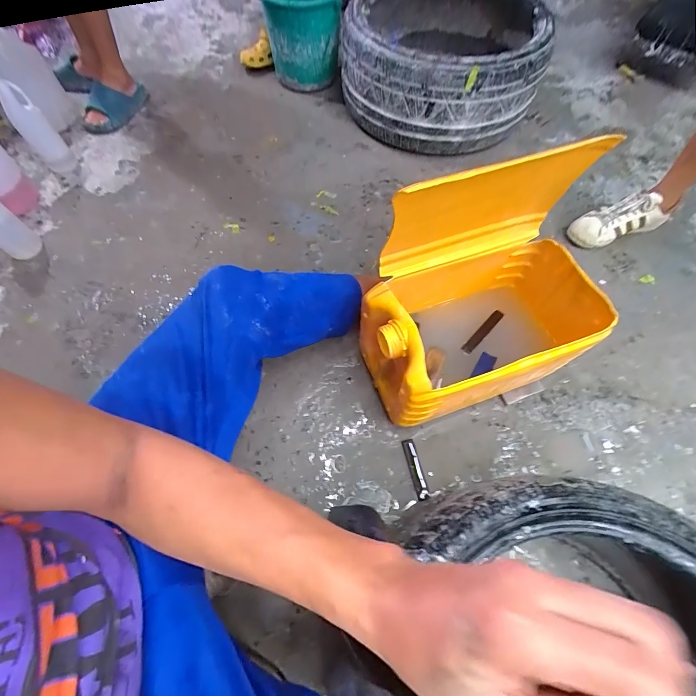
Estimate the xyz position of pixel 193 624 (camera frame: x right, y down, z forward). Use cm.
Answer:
(-14.1, 25.3, 31.4)

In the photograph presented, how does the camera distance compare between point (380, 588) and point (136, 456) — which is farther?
point (136, 456)

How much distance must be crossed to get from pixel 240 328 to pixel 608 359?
32.30 inches

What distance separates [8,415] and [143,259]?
880 mm

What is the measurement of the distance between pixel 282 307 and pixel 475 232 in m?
0.372

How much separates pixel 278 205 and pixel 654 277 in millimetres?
1066

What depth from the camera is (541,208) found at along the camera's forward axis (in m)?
0.585

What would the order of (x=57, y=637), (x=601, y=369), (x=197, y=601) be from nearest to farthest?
(x=57, y=637) < (x=197, y=601) < (x=601, y=369)

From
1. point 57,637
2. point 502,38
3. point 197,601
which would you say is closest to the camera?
point 57,637

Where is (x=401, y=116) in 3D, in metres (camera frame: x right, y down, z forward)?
(0.160, -0.688, 1.020)

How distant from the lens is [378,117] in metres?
1.071

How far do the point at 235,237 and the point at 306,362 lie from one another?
442 mm

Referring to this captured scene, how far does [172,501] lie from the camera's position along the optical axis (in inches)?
9.85

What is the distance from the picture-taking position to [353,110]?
112.1 centimetres

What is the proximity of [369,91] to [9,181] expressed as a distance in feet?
3.356

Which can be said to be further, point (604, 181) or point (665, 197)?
point (604, 181)

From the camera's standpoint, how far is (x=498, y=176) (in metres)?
0.445

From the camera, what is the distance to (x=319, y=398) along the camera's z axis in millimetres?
765

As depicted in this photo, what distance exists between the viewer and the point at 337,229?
97.7cm

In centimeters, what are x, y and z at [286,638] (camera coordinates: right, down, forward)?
(-10.4, 49.0, 58.1)

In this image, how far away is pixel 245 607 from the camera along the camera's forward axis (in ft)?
1.961

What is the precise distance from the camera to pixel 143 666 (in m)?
0.294

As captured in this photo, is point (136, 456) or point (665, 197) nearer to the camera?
point (136, 456)
